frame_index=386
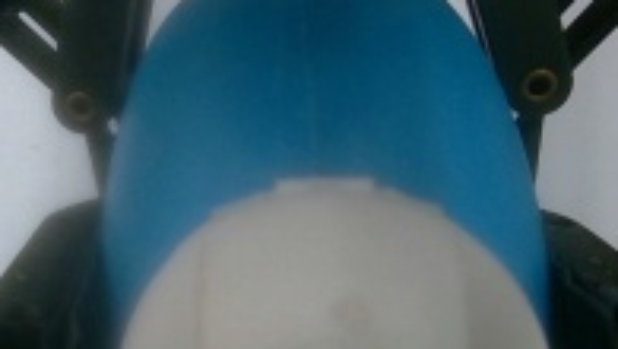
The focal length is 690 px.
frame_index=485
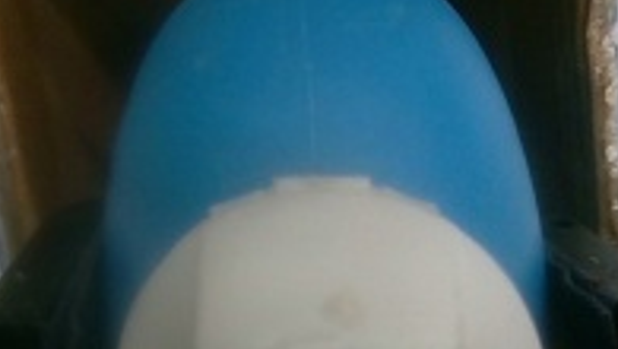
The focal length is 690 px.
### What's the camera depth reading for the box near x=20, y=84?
about 0.114 meters

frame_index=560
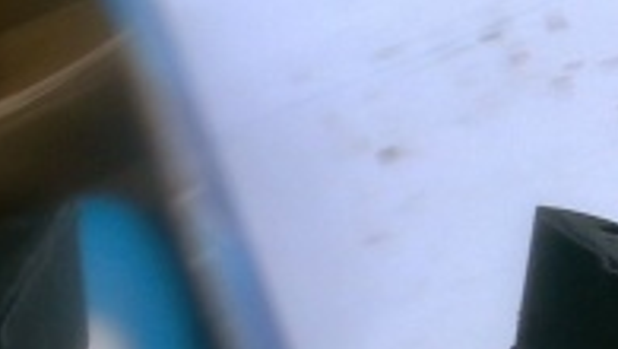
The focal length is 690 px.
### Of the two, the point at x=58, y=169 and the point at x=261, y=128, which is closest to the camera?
the point at x=58, y=169

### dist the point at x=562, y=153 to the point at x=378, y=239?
about 0.095 meters

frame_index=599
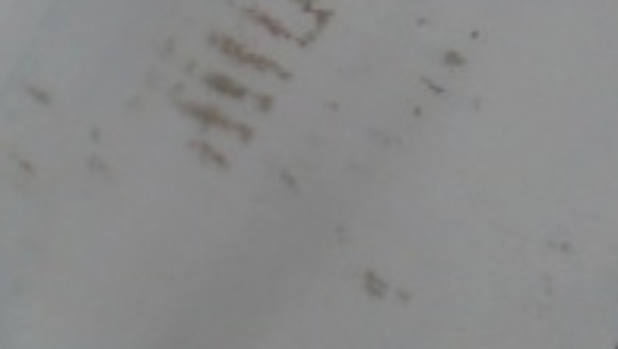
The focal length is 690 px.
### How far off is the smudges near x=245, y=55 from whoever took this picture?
about 0.219 meters

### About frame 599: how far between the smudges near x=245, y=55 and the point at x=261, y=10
about 0.015 meters

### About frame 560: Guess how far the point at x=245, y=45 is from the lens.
about 0.346 meters

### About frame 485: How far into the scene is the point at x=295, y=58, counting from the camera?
about 0.078 meters

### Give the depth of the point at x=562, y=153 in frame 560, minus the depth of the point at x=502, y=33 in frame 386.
0.240 meters

